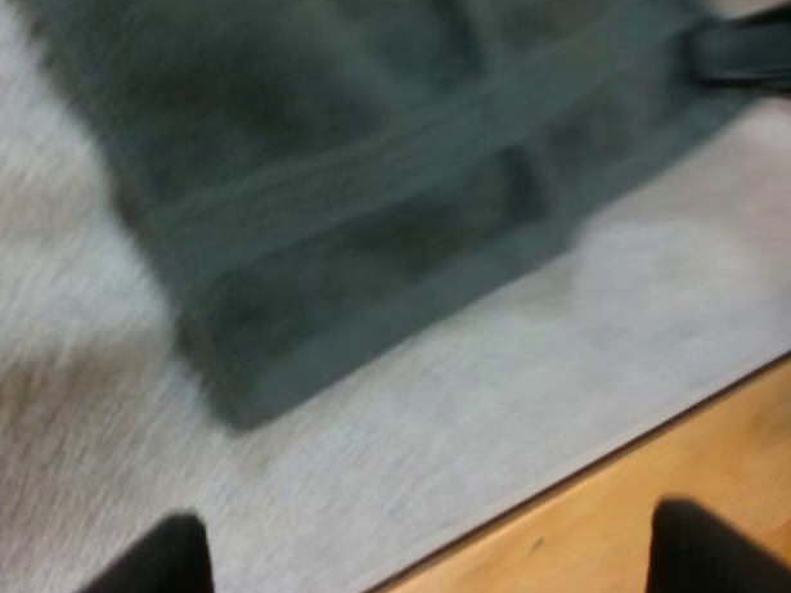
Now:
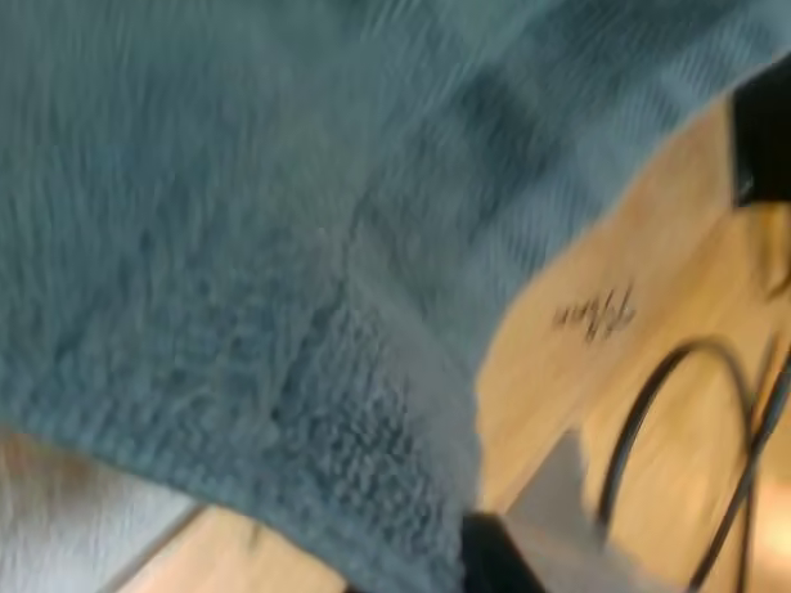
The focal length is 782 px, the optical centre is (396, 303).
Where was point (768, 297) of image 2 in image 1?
out of view
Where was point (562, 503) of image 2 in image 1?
out of view
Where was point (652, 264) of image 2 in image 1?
[745, 518]
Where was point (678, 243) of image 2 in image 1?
[771, 508]
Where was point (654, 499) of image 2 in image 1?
out of view
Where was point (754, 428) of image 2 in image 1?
out of view
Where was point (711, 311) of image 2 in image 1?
out of view
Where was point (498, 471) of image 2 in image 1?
out of view
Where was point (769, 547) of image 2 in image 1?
out of view
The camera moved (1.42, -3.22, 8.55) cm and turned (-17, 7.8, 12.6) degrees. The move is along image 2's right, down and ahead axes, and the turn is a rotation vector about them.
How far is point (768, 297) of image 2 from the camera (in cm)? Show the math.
In image 1: out of view, so can't triangulate
Depth by eye ≈ 46.6 cm
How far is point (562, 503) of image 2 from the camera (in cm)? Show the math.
In image 1: out of view, so can't triangulate
Depth by eye ≈ 32.5 cm
